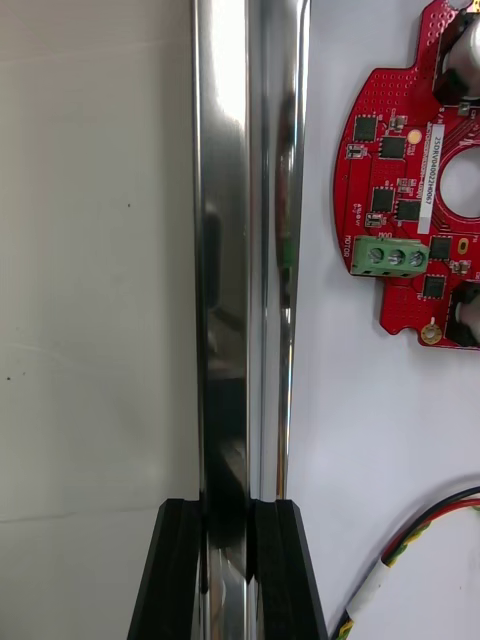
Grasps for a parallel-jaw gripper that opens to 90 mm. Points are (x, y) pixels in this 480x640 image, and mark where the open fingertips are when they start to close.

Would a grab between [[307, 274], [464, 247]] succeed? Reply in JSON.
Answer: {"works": true}

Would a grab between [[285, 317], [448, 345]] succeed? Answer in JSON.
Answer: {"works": false, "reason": "misses"}

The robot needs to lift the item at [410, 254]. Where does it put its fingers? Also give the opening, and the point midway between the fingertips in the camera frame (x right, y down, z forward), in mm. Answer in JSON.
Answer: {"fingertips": [[347, 314], [430, 196]], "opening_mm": 37, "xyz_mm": [42, -17, 106]}

